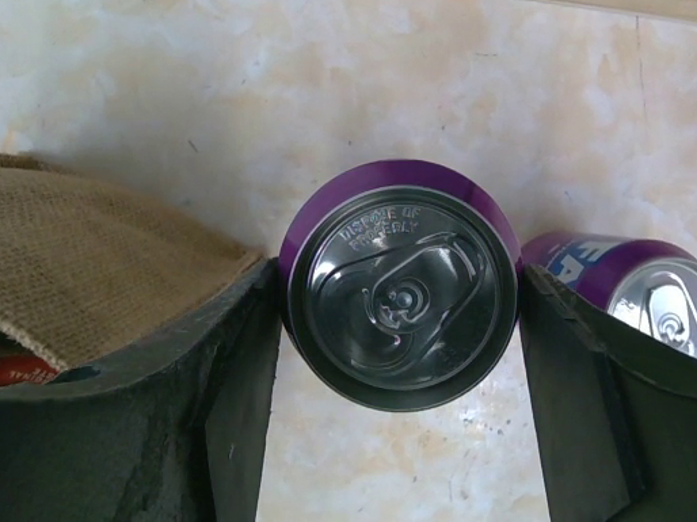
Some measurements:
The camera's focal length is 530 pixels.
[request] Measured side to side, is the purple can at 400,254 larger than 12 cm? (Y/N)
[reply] N
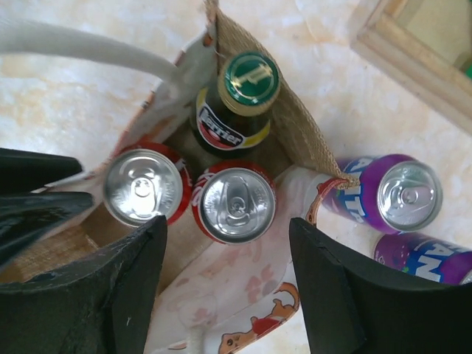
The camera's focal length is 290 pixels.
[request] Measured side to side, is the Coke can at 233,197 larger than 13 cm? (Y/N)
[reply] N
